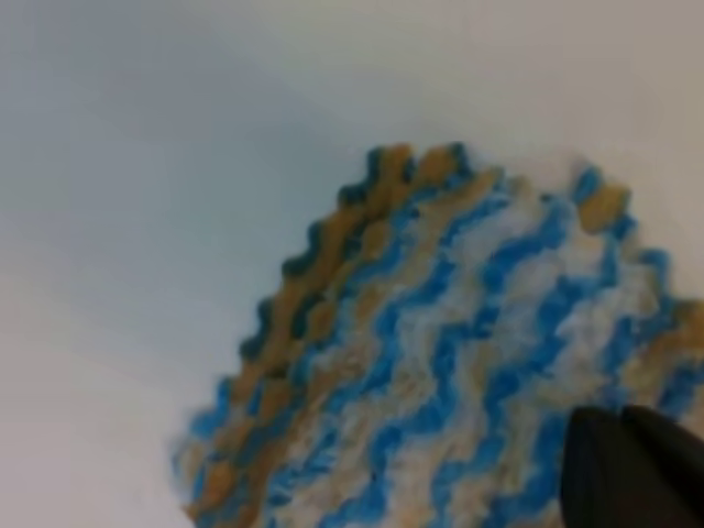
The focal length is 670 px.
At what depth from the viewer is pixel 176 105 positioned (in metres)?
0.150

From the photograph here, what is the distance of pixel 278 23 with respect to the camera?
0.147m

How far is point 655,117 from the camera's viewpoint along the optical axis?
13.8cm

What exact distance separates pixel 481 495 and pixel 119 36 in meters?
0.124

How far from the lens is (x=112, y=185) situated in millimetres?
151

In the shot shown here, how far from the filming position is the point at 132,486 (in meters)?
0.150

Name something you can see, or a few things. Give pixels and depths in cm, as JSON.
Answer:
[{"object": "rag", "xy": [440, 363], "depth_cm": 12.9}]

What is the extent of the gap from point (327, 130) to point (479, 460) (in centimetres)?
7.5

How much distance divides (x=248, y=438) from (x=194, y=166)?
0.200ft

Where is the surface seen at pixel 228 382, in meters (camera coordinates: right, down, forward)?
(-0.025, 0.022, 0.148)

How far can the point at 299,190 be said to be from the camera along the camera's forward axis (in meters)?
0.146

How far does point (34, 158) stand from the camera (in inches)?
6.01

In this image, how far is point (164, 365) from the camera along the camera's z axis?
0.491 ft

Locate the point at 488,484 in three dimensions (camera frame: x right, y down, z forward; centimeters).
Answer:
(2.8, 3.8, 12.7)

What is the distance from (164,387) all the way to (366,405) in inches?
1.87
